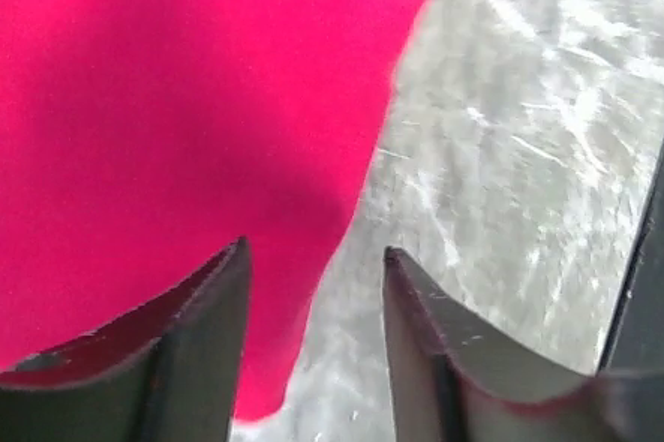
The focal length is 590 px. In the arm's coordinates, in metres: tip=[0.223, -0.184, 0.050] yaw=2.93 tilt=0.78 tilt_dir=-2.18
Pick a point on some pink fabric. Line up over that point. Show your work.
Pink fabric: at (137, 32)
Spot straight below the gripper: (292, 238)
Offset right in the image ~ -0.040 m
Offset up in the image ~ 0.057 m
Image right, in the arm's axes = (cos(yaw), sin(yaw)) = (cos(2.93), sin(2.93)) = (-0.978, 0.210)
Image up, in the arm's axes = (-sin(yaw), cos(yaw)) = (-0.210, -0.978)
Move = offset right * image right + offset up * image up = -0.040 * (-0.978, 0.210) + 0.057 * (-0.210, -0.978) = (0.027, -0.064) m
Goal = tip + move = (0.223, -0.184) + (0.027, -0.064) = (0.250, -0.248) m
Distance to move = sqrt(0.027**2 + (-0.064)**2) = 0.069 m
Already lined up (within 0.02 m)? 0.069 >= 0.02, so no
